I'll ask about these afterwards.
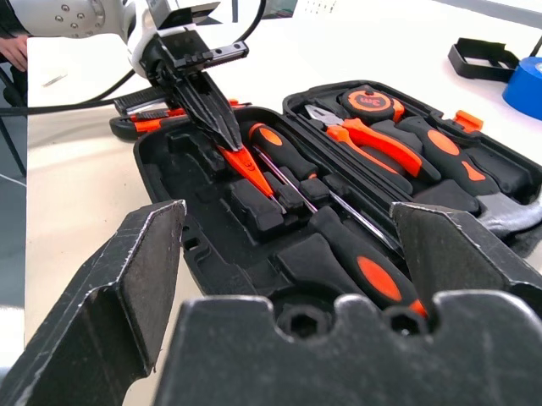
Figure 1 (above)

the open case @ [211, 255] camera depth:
7.9 in
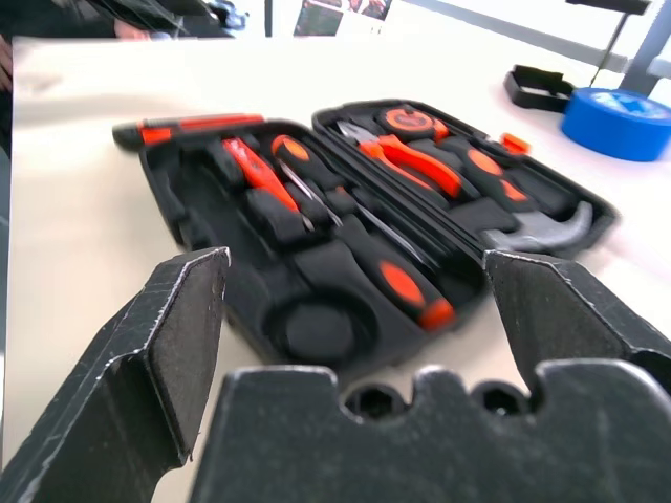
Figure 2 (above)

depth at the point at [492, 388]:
1.9 in
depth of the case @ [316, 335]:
7.9 in
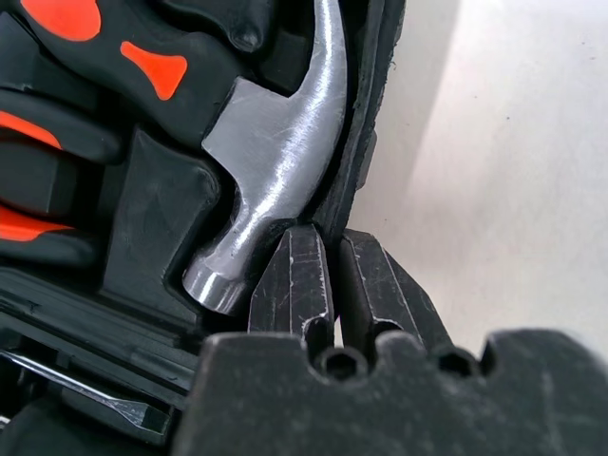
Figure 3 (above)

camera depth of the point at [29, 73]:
4.7 in
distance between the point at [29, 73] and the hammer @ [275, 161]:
3.4 in
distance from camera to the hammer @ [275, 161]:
4.1 in
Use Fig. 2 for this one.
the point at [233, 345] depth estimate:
8.3 in
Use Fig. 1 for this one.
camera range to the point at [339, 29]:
25.8 in
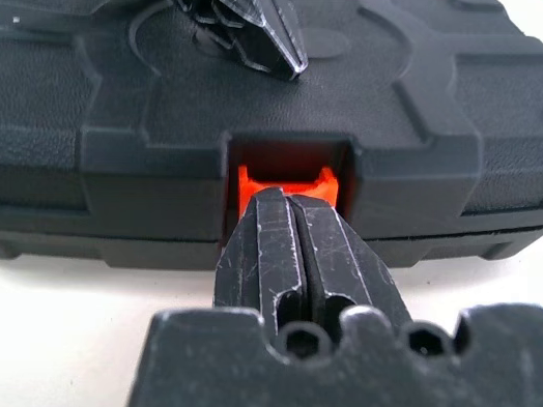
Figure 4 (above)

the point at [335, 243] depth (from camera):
2.9 in
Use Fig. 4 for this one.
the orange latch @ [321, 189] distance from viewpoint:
4.6 in
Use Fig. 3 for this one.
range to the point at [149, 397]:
4.4 in
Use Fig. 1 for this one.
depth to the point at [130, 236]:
2.7 in
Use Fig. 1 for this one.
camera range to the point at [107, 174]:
11.3 in
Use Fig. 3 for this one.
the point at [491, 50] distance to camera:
4.5 in
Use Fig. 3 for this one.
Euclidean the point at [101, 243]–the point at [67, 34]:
2.6 in
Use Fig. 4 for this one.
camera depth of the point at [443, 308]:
6.2 in
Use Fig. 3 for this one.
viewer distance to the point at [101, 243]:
4.9 in
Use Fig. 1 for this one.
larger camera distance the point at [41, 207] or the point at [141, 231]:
the point at [41, 207]
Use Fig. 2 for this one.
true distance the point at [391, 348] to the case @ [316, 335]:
1.5 in
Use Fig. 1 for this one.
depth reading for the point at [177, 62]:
9.8 in
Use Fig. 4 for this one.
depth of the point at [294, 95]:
5.1 in
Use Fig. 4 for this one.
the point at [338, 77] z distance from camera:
5.5 in
